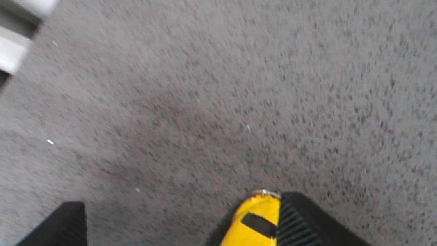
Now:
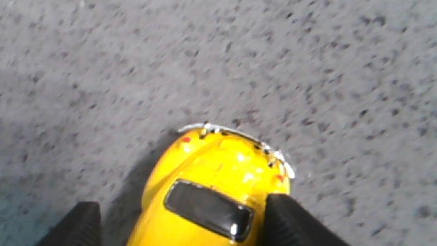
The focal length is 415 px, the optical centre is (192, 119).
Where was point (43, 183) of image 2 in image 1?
[173, 223]
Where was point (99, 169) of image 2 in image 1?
[201, 217]
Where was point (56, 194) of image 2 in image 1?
[179, 229]
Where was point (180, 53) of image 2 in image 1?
[244, 161]
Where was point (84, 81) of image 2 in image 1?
[197, 173]
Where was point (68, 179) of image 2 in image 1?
[186, 222]
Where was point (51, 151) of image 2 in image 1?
[178, 207]
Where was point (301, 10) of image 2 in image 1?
[300, 144]
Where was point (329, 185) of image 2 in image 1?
hidden
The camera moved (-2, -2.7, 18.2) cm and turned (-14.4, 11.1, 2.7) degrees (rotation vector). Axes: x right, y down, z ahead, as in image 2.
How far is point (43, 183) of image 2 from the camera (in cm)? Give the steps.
In image 1: (173, 223)
Lens distortion: small
Corrected for the turn = (173, 223) rotated by (14.4, -11.1, -2.7) degrees = (95, 120)
Disparity in y = 120 - 183 = -63 px
Pixels from centre = 120 - 119 = 1 px
Depth = (focal length · move down - pixels from centre · move ahead) / disparity = (415 · (-2.7) - 1 · 18.2) / (-63) = (-1120.5 - 18.2) / (-63) = -1138.7 / (-63) = 18.1 cm
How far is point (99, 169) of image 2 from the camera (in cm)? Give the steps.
In image 1: (201, 217)
Lens distortion: small
Corrected for the turn = (201, 217) rotated by (14.4, -11.1, -2.7) degrees = (122, 113)
Disparity in y = 113 - 169 = -56 px
Pixels from centre = 113 - 119 = -6 px
Depth = (focal length · move down - pixels from centre · move ahead) / disparity = (415 · (-2.7) - (-6) · 18.2) / (-56) = (-1120.5 - (-109.2)) / (-56) = -1011.3 / (-56) = 18.1 cm
